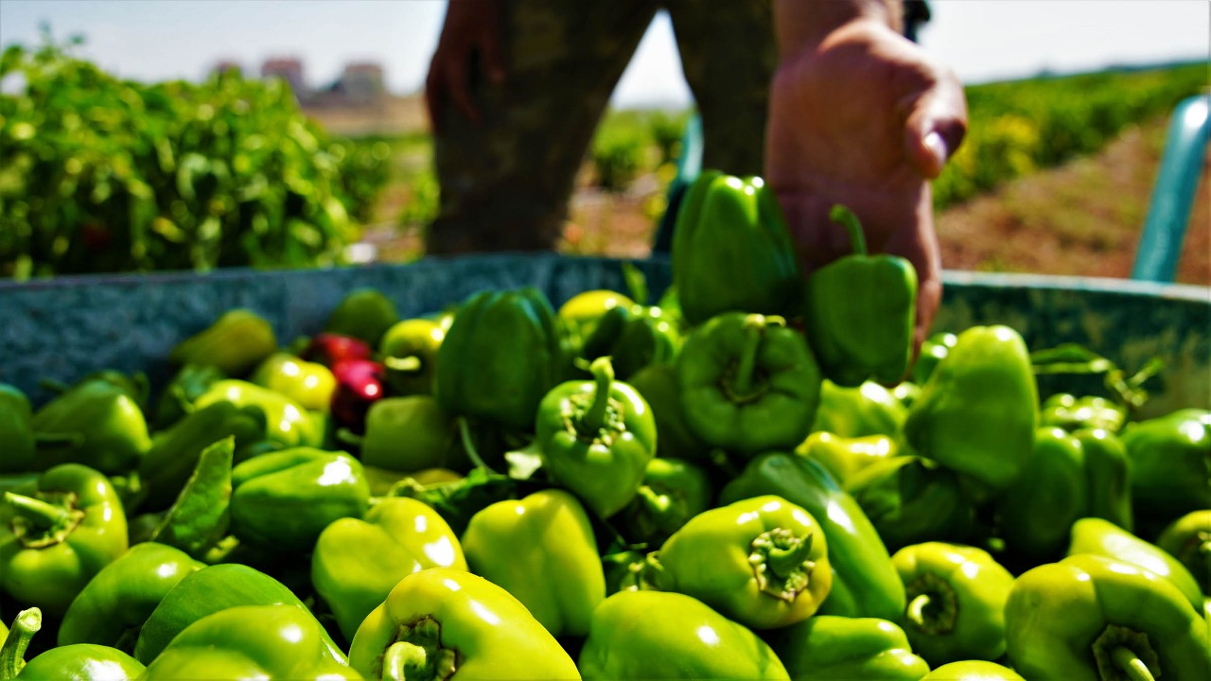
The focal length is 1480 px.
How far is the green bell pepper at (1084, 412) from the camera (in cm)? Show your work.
Edges: (1042, 409), (1125, 418)
Actual size ≈ 4.9 cm
Size in the image = √((1125 − 1042)² + (418 − 409)²) = 83 px
Depth = focal length × actual size / size in the image = 1480 × 4.9 / 83 = 87.4 cm
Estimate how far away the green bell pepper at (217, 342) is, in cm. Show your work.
Edges: (181, 365), (257, 314)
Actual size ≈ 6.1 cm
Size in the image = √((257 − 181)² + (365 − 314)²) = 92 px
Depth = focal length × actual size / size in the image = 1480 × 6.1 / 92 = 98.1 cm
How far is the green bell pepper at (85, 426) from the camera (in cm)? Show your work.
Edges: (33, 427), (148, 428)
Actual size ≈ 6.4 cm
Size in the image = √((148 − 33)² + (428 − 427)²) = 115 px
Depth = focal length × actual size / size in the image = 1480 × 6.4 / 115 = 82.4 cm
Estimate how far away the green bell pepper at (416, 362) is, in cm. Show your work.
Edges: (413, 318), (413, 395)
Actual size ≈ 4.8 cm
Size in the image = 395 − 318 = 77 px
Depth = focal length × actual size / size in the image = 1480 × 4.8 / 77 = 92.3 cm
